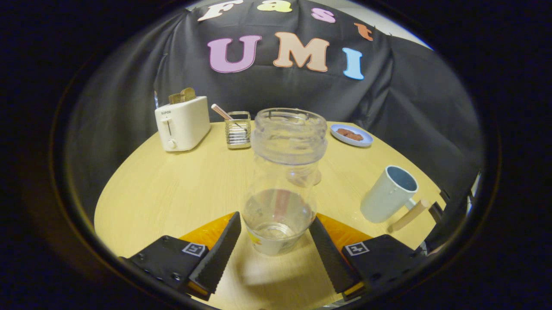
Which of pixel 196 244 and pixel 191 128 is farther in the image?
pixel 191 128

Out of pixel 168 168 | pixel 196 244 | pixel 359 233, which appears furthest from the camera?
pixel 168 168

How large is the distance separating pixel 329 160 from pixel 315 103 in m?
0.50

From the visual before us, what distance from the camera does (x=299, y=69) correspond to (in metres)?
0.58

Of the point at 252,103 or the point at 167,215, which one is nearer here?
the point at 167,215

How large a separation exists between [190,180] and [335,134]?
47.4 centimetres

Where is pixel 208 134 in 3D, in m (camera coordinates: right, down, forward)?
(-0.238, -0.098, 0.422)

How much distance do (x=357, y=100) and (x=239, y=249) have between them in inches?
38.04

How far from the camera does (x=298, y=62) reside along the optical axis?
548 mm

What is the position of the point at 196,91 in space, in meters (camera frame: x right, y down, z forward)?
(-0.416, -0.393, 0.532)

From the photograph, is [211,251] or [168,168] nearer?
[211,251]

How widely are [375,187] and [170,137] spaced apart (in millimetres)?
471

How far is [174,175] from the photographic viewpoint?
248mm

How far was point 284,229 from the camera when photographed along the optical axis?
10.1cm

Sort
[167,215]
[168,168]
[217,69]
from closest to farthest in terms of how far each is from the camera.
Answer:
[167,215]
[168,168]
[217,69]

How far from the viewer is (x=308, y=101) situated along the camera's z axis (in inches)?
27.17

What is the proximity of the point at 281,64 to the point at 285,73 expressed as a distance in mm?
62

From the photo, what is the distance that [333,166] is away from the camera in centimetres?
33.0

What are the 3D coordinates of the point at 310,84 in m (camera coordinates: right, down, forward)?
(0.163, -0.465, 0.633)

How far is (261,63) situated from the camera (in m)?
0.52

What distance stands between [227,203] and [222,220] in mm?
98

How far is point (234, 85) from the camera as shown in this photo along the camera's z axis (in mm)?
567

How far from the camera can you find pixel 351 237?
86 mm
